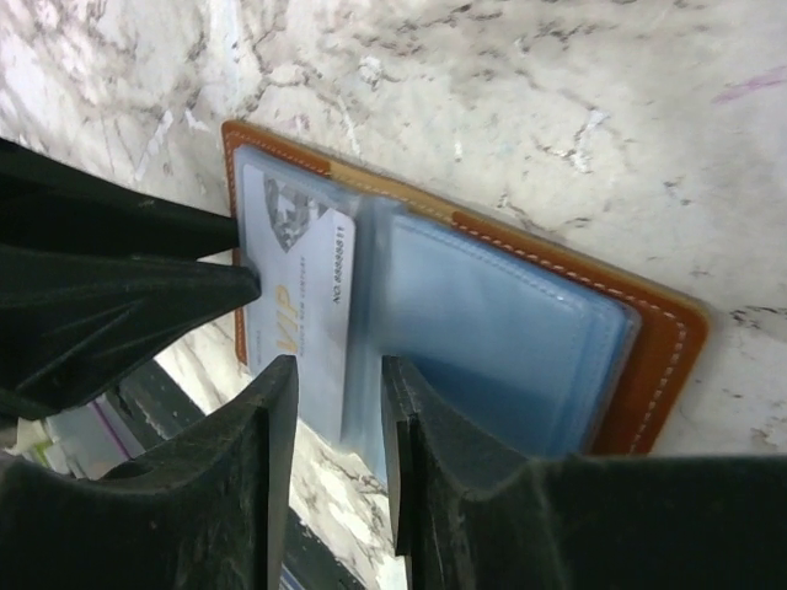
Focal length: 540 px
gripper to the card holder near (674, 318): go left or go right?
Answer: right
